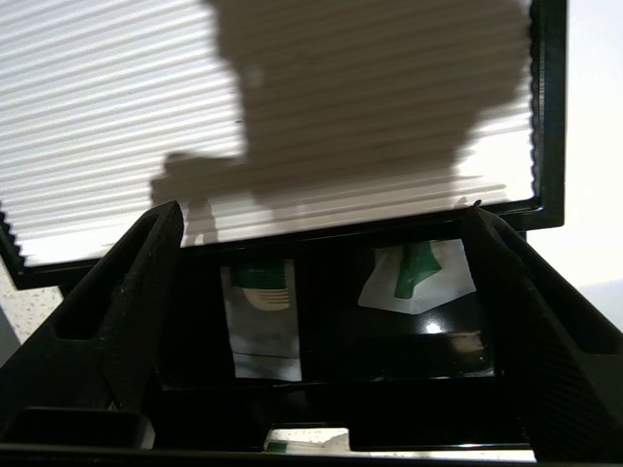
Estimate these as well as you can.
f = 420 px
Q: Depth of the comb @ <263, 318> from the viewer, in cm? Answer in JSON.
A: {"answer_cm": 22.9}
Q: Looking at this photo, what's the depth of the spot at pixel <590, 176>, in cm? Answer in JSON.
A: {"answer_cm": 18.9}
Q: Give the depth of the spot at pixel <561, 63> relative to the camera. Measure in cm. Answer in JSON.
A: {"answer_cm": 12.9}
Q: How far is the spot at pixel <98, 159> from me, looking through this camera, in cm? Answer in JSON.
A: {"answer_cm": 15.5}
